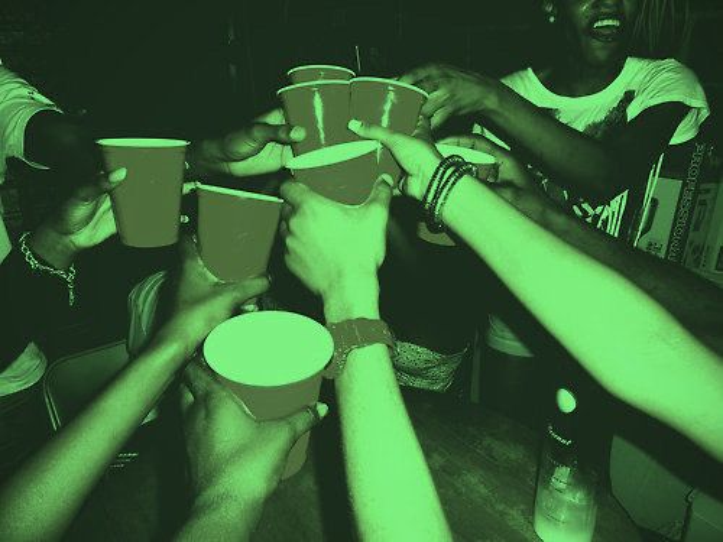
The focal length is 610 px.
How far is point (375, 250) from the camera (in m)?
0.42
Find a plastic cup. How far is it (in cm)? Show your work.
Pixel: (272, 366)
Edges: (245, 314), (305, 460)
Size in pixels = √((305 - 245)² + (460 - 314)²) = 158 px
Physical size ≈ 11.4 cm
Distance from the camera = focal length × physical size / size in pixels = 610 × 11.4 / 158 = 44.0 cm
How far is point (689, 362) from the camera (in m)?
0.34
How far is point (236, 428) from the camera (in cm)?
38.4
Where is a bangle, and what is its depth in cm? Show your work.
Pixel: (49, 269)
Edges: (20, 243), (74, 291)
Size in pixels = √((74 - 20)² + (291 - 243)²) = 72 px
Physical size ≈ 6.6 cm
Distance from the camera = focal length × physical size / size in pixels = 610 × 6.6 / 72 = 55.9 cm
